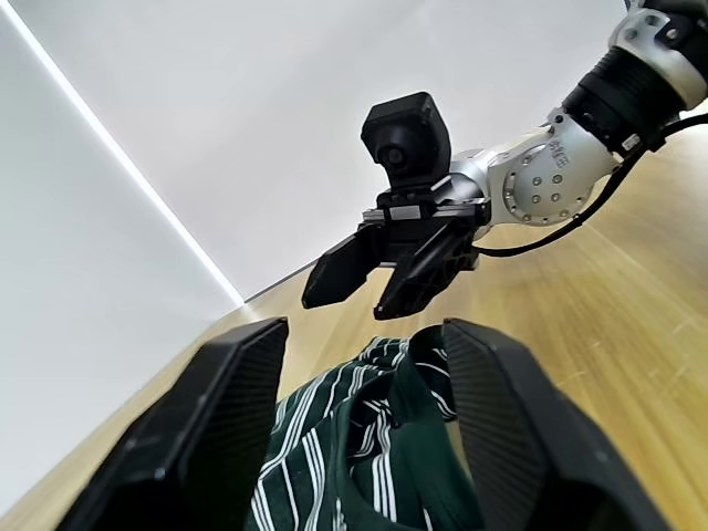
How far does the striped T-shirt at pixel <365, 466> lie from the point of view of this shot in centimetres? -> 19
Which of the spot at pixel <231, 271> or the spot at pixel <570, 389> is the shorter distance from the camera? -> spot at pixel <570, 389>
